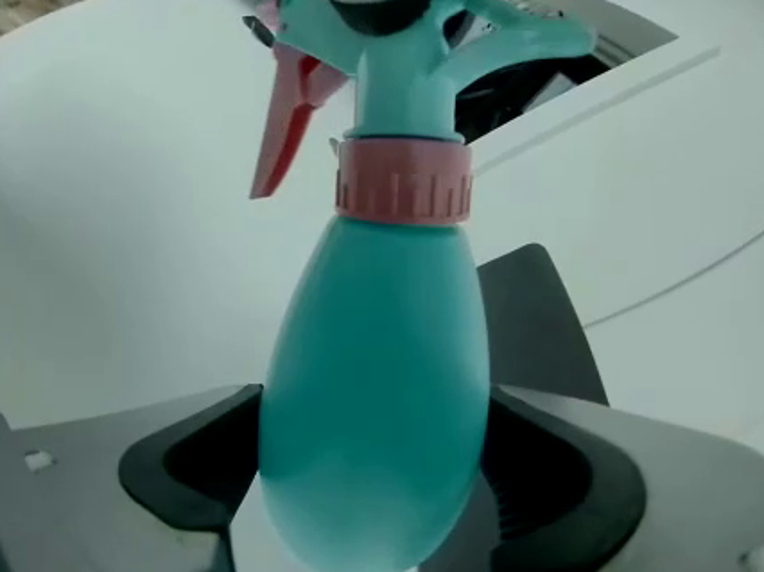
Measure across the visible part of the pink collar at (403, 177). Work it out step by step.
True size ≈ 2.3 cm
Opposite edges: (401, 225), (406, 139)
Size in pixels = √((406 − 401)² + (225 − 139)²) = 86 px
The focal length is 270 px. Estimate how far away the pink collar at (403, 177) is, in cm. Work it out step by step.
Distance from the camera = focal length × true size / size in pixels = 270 × 2.3 / 86 = 7.2 cm
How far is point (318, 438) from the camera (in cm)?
6.6
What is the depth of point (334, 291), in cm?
7.2
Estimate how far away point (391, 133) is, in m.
0.070
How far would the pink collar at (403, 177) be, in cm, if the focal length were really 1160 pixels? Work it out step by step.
Distance from the camera = focal length × true size / size in pixels = 1160 × 2.3 / 86 = 31.0 cm
